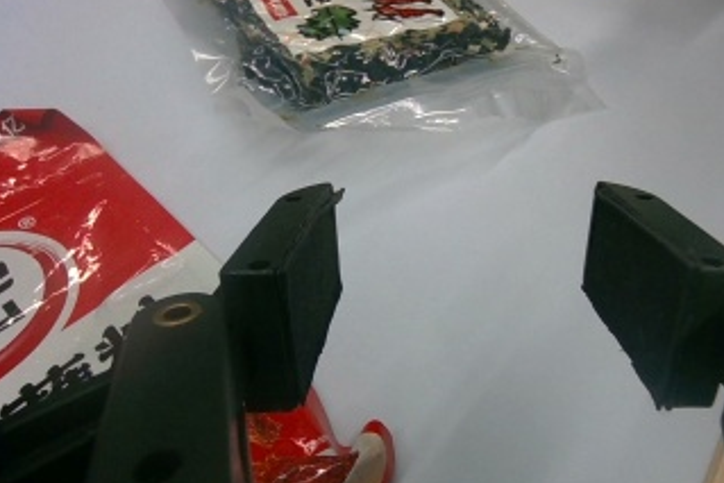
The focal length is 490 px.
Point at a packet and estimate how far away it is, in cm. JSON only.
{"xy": [332, 41], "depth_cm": 24.6}
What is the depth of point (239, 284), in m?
0.076
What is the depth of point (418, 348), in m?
0.172
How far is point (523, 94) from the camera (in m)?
0.250
